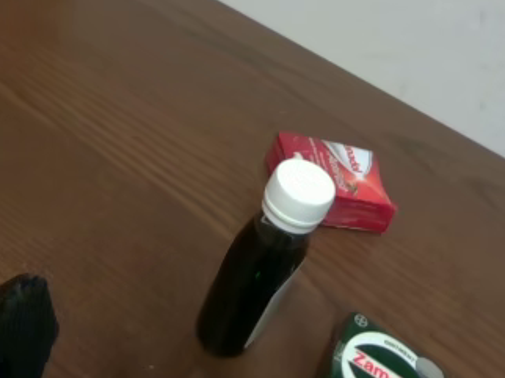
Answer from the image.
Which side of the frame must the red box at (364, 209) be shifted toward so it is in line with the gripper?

Left

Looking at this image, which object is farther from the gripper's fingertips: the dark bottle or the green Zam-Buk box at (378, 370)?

The green Zam-Buk box

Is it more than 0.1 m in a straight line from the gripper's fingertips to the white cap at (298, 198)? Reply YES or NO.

YES

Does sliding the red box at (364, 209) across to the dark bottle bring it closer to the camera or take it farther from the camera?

Closer

